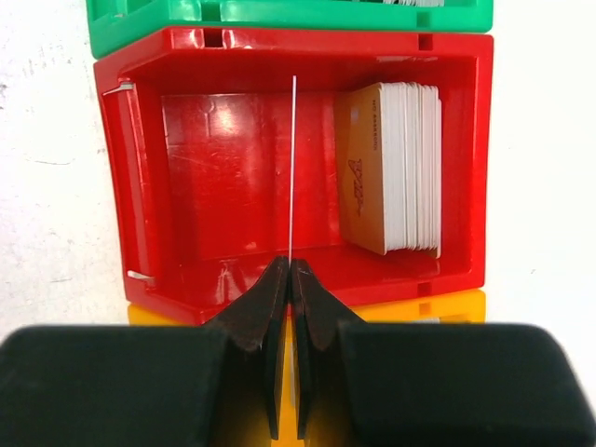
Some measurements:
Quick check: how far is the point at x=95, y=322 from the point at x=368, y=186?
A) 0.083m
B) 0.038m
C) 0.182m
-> C
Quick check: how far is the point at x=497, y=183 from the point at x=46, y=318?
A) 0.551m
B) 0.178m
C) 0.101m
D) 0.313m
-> D
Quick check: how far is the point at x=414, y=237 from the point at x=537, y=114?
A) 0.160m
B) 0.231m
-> A
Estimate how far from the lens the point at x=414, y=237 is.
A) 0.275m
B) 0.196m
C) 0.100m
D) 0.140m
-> B
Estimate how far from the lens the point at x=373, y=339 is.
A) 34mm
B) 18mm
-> A
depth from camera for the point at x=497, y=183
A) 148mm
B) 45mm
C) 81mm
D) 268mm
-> D
